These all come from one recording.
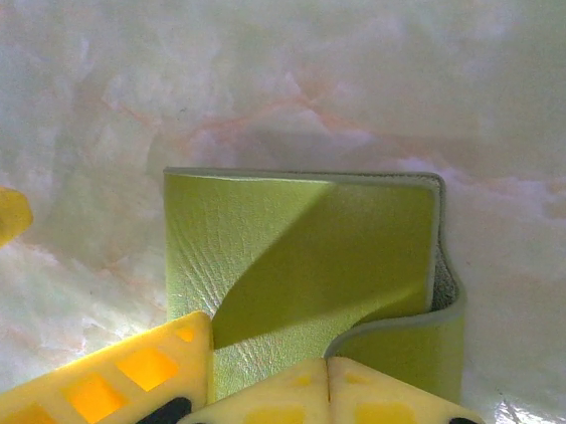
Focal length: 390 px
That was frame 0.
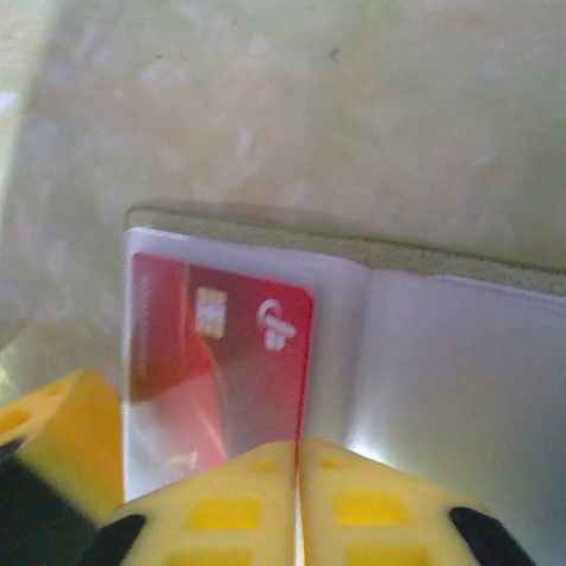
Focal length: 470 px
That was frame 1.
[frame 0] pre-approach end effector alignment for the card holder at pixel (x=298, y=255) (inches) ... left 0 and up 1
